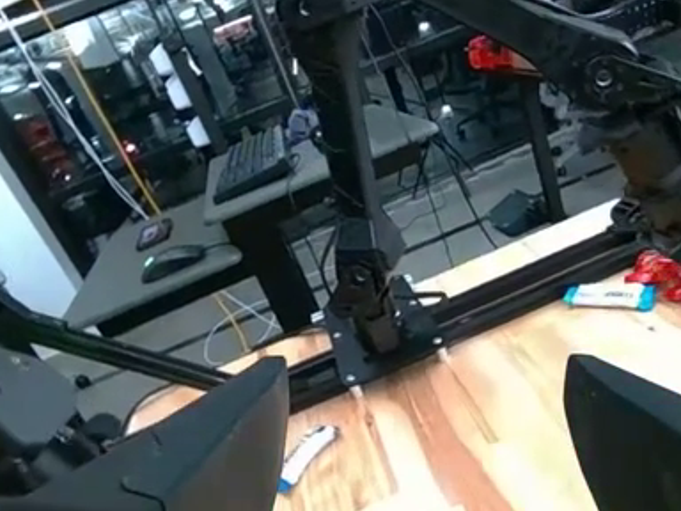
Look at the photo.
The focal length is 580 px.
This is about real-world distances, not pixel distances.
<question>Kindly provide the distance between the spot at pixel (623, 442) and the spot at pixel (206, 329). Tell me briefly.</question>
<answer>Approximately 319.2 cm.</answer>
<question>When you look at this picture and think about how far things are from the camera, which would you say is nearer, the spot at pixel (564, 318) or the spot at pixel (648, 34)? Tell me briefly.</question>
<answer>The spot at pixel (564, 318).</answer>
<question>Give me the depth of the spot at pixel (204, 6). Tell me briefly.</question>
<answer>333.4 cm or so.</answer>
